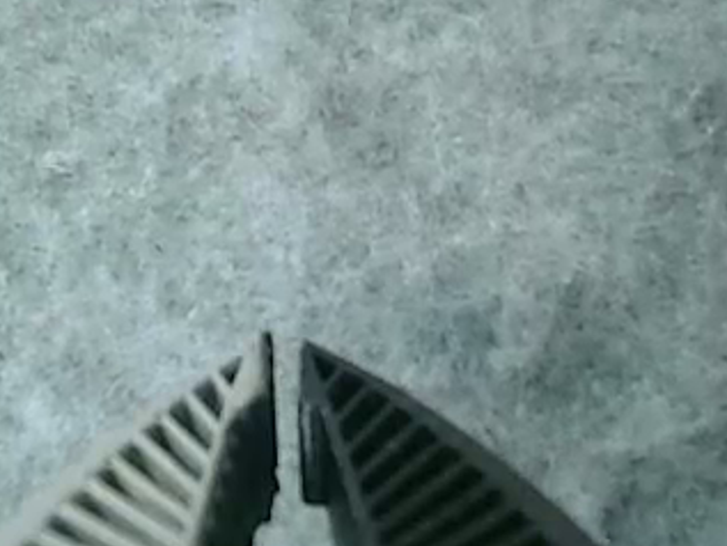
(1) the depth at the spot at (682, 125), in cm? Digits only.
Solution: 17.6
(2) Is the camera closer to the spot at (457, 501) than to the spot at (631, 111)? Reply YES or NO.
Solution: YES
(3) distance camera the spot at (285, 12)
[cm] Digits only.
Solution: 18.9
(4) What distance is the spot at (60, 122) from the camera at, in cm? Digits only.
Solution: 18.7
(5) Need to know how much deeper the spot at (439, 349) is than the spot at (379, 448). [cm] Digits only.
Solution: 5.5
